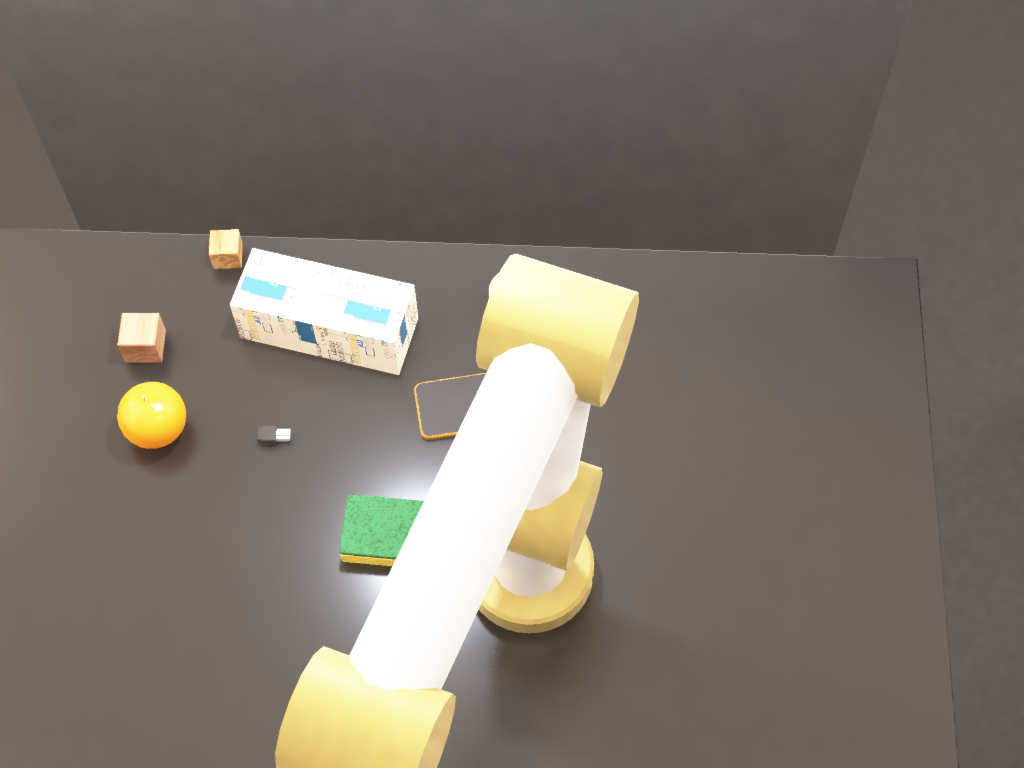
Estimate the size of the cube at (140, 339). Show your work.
Physical size ≈ 5.5 cm
Edges: (140, 361), (142, 313)
Size in the image = √((142 - 140)² + (361 - 313)²) = 48 px
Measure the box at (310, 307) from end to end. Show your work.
Physical size ≈ 20.0 cm
Edges: (236, 290), (413, 331)
Size in the image = √((413 - 236)² + (331 - 290)²) = 182 px
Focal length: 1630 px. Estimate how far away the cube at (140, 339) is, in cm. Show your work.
Depth = focal length × physical size / size in the image = 1630 × 5.5 / 48 = 186.8 cm
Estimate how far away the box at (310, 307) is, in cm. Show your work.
Depth = focal length × physical size / size in the image = 1630 × 20.0 / 182 = 179.1 cm
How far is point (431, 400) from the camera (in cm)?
180.5
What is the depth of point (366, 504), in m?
1.727
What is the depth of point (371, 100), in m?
2.252
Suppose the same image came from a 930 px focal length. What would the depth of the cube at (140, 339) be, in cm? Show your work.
Depth = focal length × physical size / size in the image = 930 × 5.5 / 48 = 106.6 cm
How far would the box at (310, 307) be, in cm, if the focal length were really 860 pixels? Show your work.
Depth = focal length × physical size / size in the image = 860 × 20.0 / 182 = 94.5 cm
